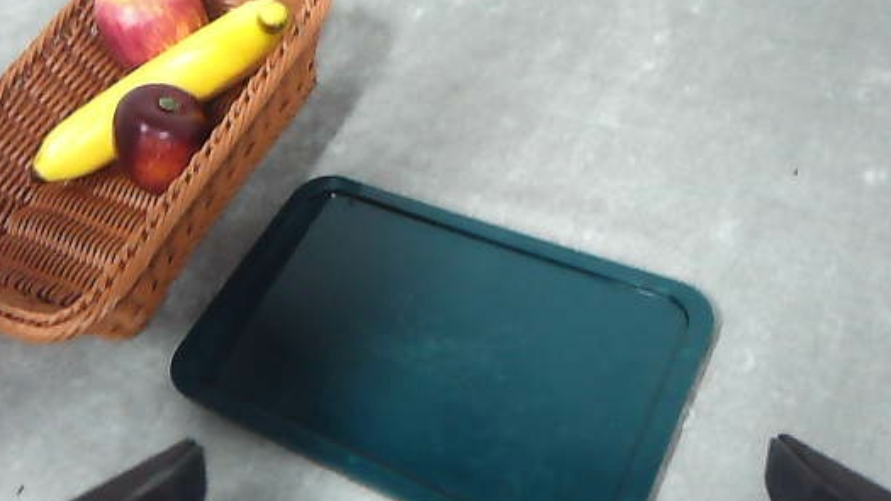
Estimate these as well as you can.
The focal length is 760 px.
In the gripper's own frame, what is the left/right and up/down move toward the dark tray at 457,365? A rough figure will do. left by 2 cm; down by 12 cm
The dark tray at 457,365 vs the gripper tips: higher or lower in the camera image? higher
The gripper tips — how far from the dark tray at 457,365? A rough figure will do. approximately 28 cm
